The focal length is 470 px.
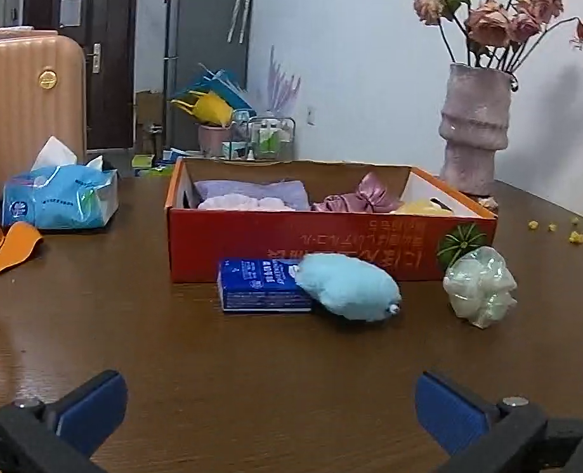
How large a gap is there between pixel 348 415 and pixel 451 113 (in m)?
0.685

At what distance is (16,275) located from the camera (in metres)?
0.396

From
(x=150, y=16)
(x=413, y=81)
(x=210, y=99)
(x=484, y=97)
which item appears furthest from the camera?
(x=150, y=16)

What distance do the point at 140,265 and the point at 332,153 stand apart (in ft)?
5.134

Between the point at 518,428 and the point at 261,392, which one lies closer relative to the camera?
the point at 518,428

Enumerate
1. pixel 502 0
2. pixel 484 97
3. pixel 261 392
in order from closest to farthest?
pixel 261 392 → pixel 484 97 → pixel 502 0

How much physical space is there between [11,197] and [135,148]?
4228mm

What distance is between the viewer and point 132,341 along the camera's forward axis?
0.323 m

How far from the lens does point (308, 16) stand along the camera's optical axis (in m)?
2.078

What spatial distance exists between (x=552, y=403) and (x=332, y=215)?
0.240 metres

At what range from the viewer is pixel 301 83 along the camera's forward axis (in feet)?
7.286

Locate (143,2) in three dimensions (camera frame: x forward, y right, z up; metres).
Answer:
(4.104, -1.433, 2.319)

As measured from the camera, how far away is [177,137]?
3147mm

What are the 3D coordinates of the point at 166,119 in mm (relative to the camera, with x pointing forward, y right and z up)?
(3113, -851, 810)

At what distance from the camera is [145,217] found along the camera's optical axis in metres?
0.574

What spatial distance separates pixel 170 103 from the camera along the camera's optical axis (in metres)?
2.903

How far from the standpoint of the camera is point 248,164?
609mm

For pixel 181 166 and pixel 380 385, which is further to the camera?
pixel 181 166

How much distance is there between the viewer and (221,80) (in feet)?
8.854

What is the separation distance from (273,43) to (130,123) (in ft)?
8.049

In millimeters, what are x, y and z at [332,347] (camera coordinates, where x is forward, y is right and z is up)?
(340, 30, -81)

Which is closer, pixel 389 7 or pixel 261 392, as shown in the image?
pixel 261 392

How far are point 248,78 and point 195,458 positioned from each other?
3.086m
